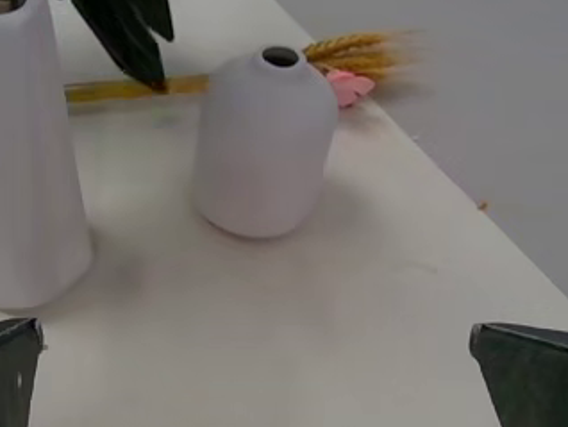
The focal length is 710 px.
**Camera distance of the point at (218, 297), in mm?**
~337 mm

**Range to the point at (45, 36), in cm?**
~25.8 cm

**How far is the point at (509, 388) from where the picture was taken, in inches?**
~3.8 in

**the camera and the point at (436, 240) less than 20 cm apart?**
no

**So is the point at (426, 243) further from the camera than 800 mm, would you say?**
no

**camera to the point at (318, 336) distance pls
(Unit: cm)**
~33.1 cm

